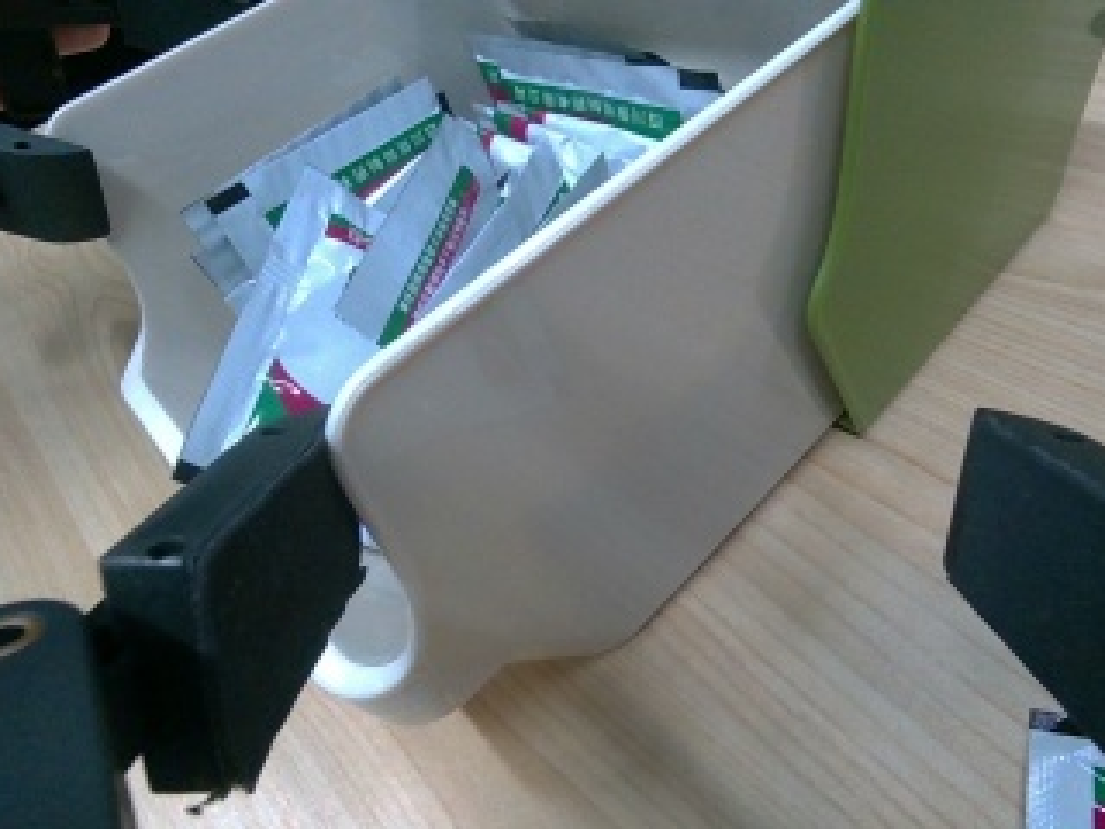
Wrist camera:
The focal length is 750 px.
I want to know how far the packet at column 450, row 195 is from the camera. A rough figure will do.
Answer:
19 centimeters
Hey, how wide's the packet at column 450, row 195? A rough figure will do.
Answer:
2 centimeters
